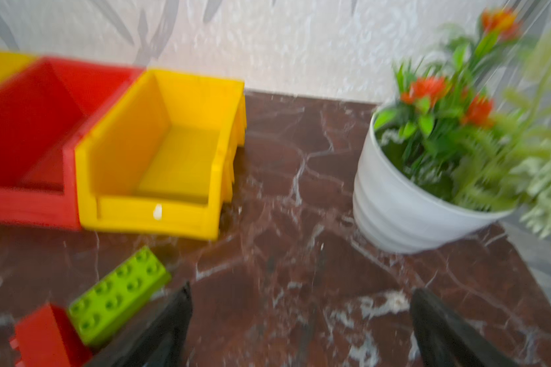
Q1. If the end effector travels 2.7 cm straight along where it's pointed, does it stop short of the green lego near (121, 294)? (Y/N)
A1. Y

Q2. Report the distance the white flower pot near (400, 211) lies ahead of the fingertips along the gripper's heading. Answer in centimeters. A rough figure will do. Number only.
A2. 9

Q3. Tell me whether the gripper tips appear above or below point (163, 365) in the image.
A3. above

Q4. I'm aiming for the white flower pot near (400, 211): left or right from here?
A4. right

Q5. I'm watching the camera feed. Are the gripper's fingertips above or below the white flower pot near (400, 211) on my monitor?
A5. below

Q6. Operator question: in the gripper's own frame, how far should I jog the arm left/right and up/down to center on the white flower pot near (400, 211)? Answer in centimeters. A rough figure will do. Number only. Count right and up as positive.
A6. [8, -2]

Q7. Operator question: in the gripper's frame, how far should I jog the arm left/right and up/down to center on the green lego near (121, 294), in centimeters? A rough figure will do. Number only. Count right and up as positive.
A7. [-15, -8]

